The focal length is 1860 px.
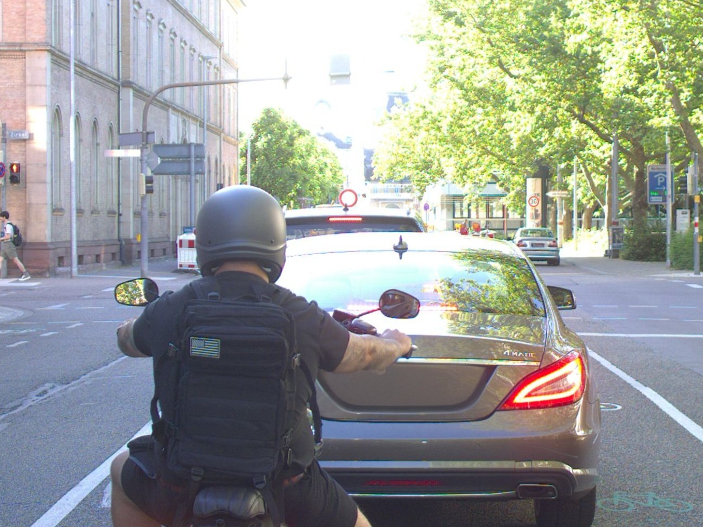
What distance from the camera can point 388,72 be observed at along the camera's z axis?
51.7 m

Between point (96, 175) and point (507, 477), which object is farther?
point (96, 175)

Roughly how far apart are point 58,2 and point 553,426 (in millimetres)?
42044

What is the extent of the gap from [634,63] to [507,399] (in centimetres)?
5121

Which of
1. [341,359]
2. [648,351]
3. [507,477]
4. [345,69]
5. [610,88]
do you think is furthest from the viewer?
[610,88]

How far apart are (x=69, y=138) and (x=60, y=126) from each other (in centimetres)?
79

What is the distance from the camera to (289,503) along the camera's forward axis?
16.2 feet

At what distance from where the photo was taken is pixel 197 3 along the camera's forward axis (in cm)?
7404

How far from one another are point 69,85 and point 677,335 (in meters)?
27.9

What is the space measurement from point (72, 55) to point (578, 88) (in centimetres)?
2594

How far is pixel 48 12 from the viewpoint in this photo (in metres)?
48.5

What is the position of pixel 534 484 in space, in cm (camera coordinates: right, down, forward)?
(78, 93, 788)

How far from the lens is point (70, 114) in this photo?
49.4 m

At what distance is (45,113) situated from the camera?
48.6m

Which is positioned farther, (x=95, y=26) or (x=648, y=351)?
(x=95, y=26)

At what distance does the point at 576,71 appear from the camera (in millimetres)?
69865

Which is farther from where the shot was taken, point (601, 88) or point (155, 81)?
point (601, 88)

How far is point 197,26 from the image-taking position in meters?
74.9

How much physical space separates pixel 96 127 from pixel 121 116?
13.2 feet

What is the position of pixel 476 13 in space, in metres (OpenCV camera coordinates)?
(5.00, -9.89, 73.80)

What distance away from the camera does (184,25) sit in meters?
71.2

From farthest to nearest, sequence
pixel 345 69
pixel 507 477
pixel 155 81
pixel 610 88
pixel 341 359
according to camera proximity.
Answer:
pixel 610 88 > pixel 155 81 > pixel 345 69 > pixel 507 477 > pixel 341 359

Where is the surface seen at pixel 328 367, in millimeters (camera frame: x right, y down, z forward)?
(-63, 284, 5118)
